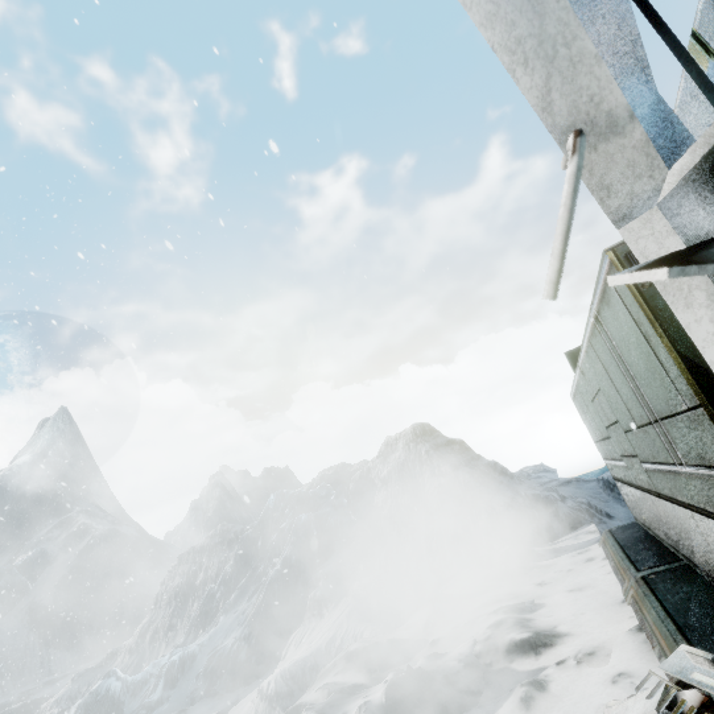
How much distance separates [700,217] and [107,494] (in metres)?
74.7

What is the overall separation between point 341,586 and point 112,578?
35542 millimetres

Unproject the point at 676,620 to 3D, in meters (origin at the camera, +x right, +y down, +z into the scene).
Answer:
(2.82, 2.33, 3.52)

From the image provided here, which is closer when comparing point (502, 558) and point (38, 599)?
point (502, 558)

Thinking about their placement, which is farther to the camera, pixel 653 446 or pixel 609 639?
pixel 609 639

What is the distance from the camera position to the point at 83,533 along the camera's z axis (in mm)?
44367

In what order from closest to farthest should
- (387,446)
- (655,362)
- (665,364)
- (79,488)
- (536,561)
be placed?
(665,364), (655,362), (536,561), (387,446), (79,488)

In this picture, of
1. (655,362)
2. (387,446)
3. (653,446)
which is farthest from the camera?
(387,446)

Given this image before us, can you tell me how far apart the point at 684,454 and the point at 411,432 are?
1301 centimetres

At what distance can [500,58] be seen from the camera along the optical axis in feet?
2.83

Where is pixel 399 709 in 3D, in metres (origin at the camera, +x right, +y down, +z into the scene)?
(0.43, 3.49, 4.00)

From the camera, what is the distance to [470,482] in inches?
501

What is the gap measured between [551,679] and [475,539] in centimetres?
760

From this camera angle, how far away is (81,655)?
103 ft

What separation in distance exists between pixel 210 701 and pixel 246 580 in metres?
4.63

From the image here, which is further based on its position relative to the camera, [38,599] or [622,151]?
[38,599]

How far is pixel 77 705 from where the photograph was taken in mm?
10347

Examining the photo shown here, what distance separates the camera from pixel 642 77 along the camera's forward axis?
1445mm

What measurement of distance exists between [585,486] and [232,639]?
12227mm

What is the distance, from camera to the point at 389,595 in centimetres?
1085

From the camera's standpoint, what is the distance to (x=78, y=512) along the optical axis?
4794 centimetres

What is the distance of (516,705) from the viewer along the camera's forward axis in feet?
12.0

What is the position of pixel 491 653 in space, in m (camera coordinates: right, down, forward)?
(1.64, 3.60, 4.90)
